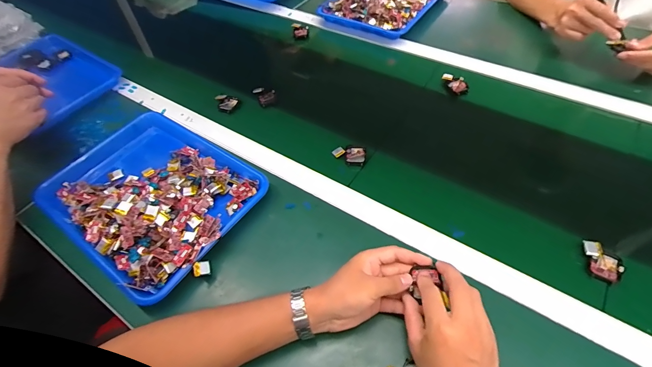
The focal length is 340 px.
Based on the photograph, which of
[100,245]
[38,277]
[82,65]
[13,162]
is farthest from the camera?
[82,65]

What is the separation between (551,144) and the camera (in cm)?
102.3

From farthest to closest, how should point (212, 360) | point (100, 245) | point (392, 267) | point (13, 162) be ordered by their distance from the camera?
point (13, 162) → point (100, 245) → point (392, 267) → point (212, 360)

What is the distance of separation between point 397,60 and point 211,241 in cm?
54.3

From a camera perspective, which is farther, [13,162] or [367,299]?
[13,162]

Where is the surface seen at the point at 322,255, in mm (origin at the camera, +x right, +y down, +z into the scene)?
(-5, 105, 492)

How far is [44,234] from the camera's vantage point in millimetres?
553

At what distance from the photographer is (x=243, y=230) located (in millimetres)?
504

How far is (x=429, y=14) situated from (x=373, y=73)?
1.111 feet

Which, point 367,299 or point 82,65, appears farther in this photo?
point 82,65

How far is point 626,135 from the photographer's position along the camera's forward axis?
0.700 m

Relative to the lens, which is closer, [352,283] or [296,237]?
[352,283]

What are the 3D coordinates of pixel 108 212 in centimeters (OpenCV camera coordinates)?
(-32.6, 4.4, 50.9)

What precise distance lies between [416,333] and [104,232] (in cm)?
45.1

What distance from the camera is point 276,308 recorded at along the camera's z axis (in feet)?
1.257

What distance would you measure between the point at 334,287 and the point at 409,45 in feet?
1.943

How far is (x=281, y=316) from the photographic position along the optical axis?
380 mm

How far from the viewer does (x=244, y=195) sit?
1.752 ft

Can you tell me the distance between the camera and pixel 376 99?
120.6 cm

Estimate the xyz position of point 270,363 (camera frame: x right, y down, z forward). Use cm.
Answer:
(-6.5, 21.0, 39.6)

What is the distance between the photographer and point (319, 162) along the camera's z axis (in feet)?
1.837

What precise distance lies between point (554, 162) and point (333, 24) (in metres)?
0.752

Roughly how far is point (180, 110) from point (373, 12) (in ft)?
1.619
